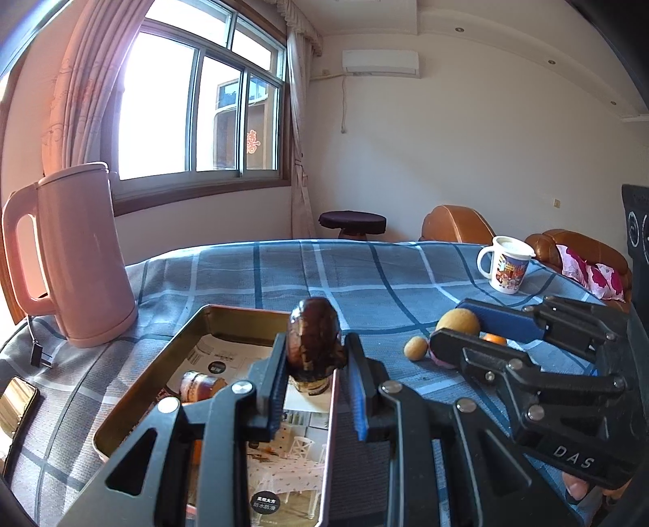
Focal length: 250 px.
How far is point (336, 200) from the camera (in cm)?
253.9
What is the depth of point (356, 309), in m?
0.338
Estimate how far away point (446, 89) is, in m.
1.713
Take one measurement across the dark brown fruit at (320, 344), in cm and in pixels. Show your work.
Real size ~ 2.4 cm
Opposite edges: (287, 350), (341, 341)
Apparent size = sqrt((341 - 287)**2 + (350 - 341)**2) = 55 px
